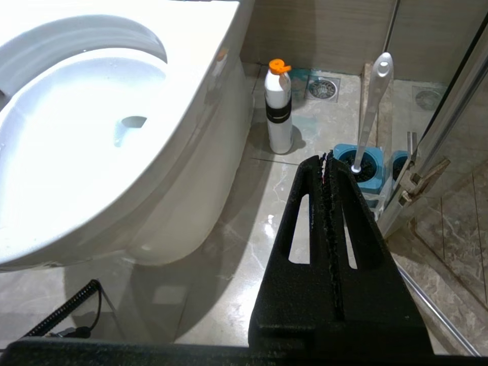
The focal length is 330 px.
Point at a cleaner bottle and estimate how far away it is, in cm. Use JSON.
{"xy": [278, 80], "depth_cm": 66.7}
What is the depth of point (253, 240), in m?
0.755
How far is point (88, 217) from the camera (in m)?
0.350
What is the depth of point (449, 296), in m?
0.635
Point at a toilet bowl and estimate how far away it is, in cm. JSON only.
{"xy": [108, 97], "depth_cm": 62.0}
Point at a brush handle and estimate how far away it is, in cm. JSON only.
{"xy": [382, 69], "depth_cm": 41.1}
